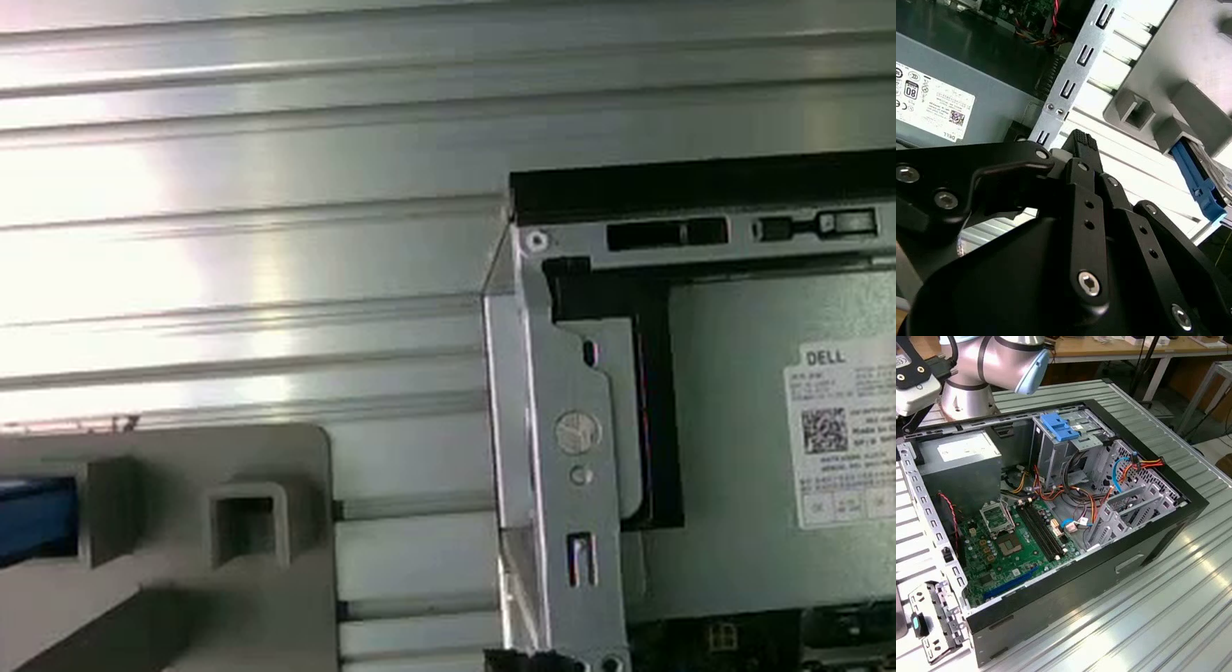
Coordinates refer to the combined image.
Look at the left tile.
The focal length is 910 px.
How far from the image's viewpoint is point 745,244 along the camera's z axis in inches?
7.80

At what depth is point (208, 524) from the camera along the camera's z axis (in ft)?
1.04

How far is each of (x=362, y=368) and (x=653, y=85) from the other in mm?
166

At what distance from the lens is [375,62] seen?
37.3 centimetres

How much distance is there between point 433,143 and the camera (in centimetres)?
37.1

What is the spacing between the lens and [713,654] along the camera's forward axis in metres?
0.34

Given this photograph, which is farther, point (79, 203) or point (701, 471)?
point (79, 203)

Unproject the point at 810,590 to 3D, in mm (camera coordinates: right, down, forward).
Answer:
(83, 58, 203)

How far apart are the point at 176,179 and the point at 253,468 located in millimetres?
121

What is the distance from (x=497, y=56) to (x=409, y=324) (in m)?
0.12

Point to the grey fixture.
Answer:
(143, 645)

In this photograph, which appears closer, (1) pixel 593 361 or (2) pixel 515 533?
(1) pixel 593 361

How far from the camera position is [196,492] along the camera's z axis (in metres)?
0.36

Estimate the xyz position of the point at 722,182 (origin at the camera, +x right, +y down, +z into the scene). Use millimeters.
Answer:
(60, -34, 198)

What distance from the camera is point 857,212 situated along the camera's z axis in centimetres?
19.8

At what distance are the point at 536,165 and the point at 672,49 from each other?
7.5cm

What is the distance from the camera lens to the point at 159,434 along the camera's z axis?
35.9 centimetres

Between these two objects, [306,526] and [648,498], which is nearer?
[648,498]
